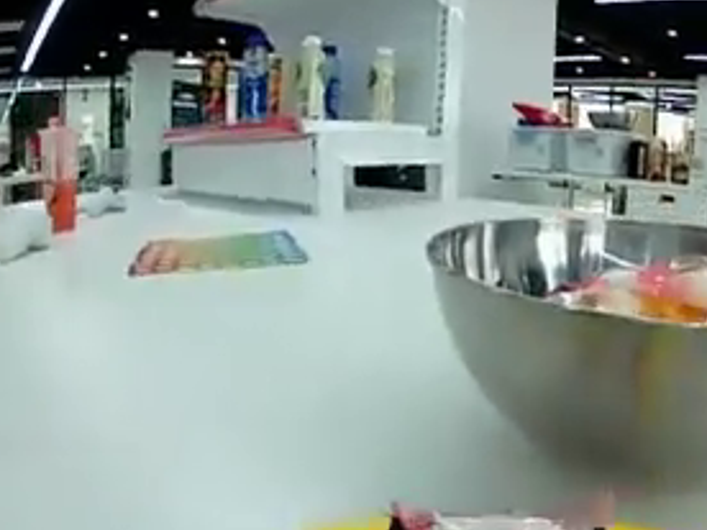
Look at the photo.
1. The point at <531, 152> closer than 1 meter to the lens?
no
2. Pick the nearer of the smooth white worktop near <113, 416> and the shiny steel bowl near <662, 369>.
the shiny steel bowl
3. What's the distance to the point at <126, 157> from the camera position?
7.637 meters
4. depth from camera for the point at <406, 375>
0.311 meters
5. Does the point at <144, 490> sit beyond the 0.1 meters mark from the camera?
yes
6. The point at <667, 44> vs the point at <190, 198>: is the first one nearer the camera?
no
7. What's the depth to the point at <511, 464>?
0.214 meters
